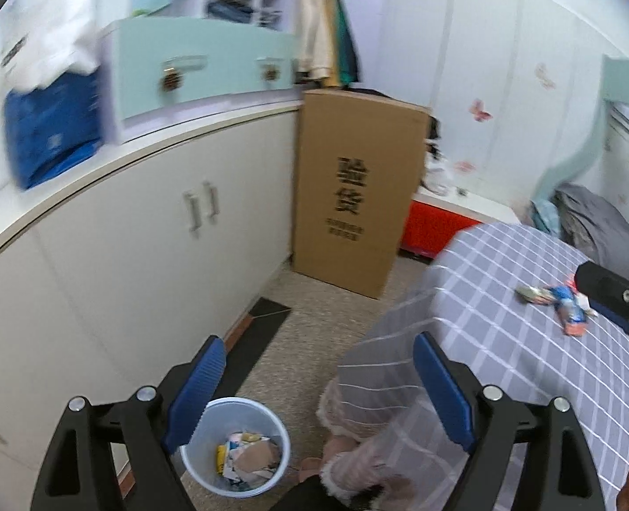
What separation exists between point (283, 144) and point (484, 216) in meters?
1.030

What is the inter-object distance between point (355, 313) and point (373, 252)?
0.276m

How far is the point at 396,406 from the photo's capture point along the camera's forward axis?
30.4 centimetres

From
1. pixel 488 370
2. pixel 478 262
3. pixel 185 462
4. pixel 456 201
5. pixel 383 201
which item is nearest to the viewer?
pixel 488 370

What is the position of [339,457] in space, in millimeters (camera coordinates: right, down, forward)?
(41, 336, 360)

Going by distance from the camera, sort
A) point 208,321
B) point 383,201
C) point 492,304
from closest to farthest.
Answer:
point 492,304
point 208,321
point 383,201

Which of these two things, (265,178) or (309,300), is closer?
(265,178)

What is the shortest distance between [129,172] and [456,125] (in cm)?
153.5

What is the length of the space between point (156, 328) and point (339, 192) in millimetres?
772

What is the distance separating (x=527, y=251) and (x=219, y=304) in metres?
0.839

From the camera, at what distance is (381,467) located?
0.225m

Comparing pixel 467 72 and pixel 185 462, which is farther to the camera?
pixel 467 72

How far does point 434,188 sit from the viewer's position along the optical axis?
129.8 cm

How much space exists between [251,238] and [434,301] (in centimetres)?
75.1

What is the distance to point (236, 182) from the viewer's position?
72.8cm

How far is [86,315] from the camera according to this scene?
0.368 meters

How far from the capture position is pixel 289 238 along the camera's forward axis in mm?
1227

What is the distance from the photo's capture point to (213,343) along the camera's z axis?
0.104 metres

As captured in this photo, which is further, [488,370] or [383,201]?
[383,201]

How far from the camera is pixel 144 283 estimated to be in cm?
50.8

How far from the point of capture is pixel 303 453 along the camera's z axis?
0.667 m

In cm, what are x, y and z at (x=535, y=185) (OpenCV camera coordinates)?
(133.1, -43.9, 119.6)

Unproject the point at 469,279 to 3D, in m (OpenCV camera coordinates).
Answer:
(0.177, 0.027, 0.274)
